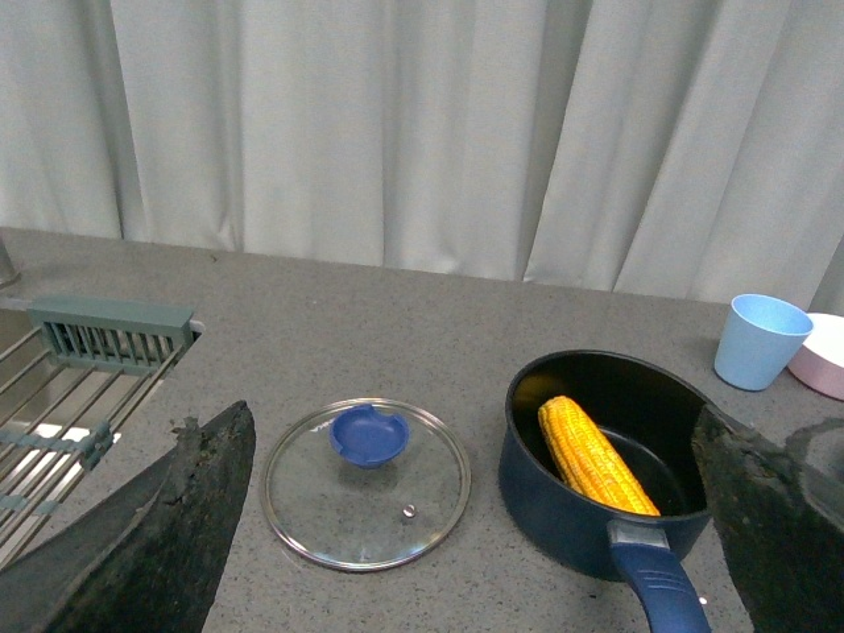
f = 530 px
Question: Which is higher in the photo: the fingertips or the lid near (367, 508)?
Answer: The fingertips.

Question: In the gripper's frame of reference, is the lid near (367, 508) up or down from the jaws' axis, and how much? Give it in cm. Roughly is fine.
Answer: Down: 26 cm.

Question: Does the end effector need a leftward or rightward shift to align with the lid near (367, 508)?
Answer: Left.

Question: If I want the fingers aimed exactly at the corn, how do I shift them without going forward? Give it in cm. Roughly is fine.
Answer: Right: 11 cm, down: 21 cm.

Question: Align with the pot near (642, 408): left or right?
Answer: Right.

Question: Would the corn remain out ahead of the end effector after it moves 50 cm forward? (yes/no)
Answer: No.

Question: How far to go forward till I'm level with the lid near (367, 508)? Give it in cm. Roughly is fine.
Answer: 20 cm.

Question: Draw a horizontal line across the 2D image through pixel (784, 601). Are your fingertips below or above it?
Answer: Above.

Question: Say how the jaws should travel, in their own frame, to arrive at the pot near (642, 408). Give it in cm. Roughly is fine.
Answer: Right: 18 cm, down: 22 cm, forward: 28 cm.

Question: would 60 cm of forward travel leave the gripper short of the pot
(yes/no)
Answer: No.

